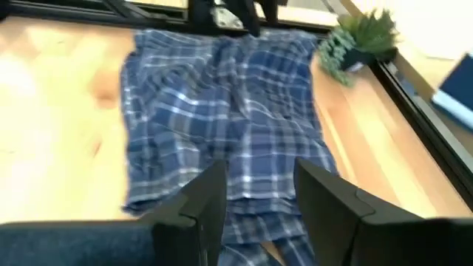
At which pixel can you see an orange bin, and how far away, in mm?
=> I can't answer that: there isn't an orange bin in the photo.
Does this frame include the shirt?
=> Yes.
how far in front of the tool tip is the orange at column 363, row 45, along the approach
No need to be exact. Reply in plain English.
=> I can't answer that: there isn't an orange in the photo.
